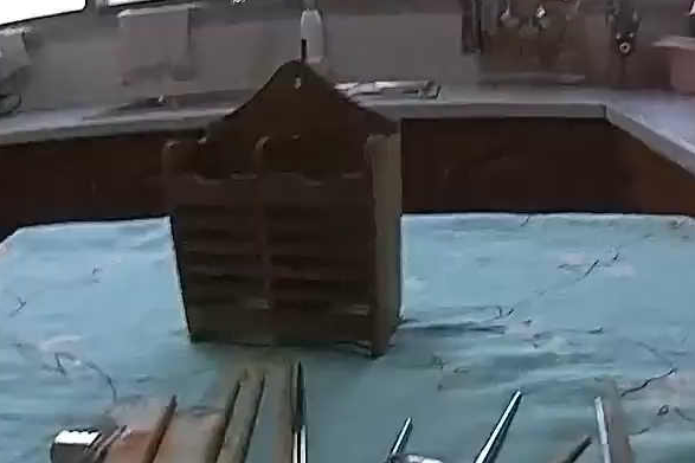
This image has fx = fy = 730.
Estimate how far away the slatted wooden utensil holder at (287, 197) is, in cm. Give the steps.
Physical size ≈ 14.8 cm
Opposite edges: (167, 208), (400, 208)
Size in the image = 400 − 167 = 233 px
Depth = focal length × physical size / size in the image = 730 × 14.8 / 233 = 46.4 cm
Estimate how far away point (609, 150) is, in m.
1.435
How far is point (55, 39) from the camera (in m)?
1.919
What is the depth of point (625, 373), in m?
0.450
